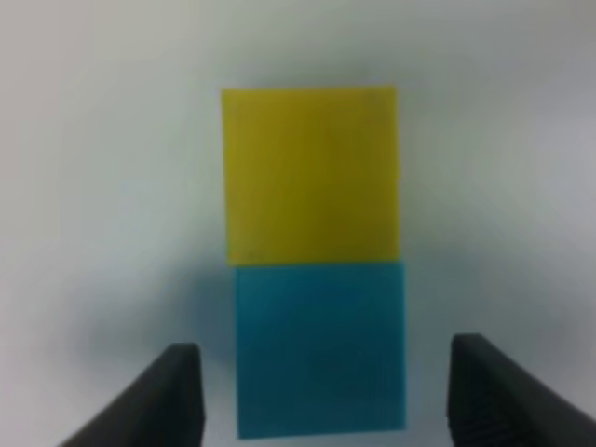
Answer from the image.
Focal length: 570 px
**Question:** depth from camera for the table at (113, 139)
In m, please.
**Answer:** 0.154

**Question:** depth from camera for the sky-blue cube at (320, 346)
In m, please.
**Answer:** 0.126

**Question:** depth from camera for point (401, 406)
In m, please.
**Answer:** 0.129

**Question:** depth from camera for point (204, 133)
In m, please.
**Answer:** 0.155

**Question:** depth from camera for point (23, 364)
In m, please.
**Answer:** 0.155

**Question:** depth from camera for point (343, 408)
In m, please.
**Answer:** 0.127

